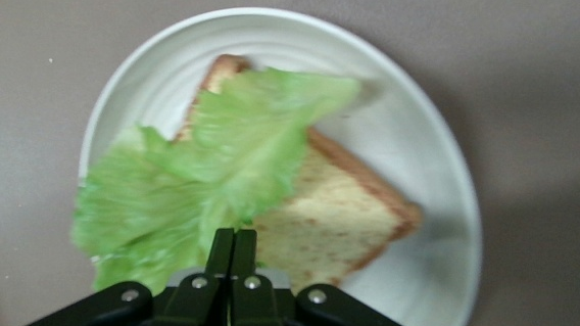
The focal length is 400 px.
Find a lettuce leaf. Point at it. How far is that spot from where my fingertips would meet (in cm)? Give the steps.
Where the fingertips would meet: at (237, 254), depth: about 16.4 cm
Lettuce leaf: at (153, 202), depth: about 17.7 cm
Forward = object depth - fingertip depth = 17.7 - 16.4 = 1.3 cm
Right of the fingertips: about -3.9 cm
Down from the fingertips: about -1.8 cm
Total distance = sqrt(forward^2 + right^2 + down^2) = sqrt(1.3^2 + (-3.9)^2 + (-1.8)^2) = 4.5 cm
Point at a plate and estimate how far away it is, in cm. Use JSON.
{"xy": [423, 282], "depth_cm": 17.1}
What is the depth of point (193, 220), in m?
0.17
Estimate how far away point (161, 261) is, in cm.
17.8
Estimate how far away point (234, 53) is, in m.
0.19
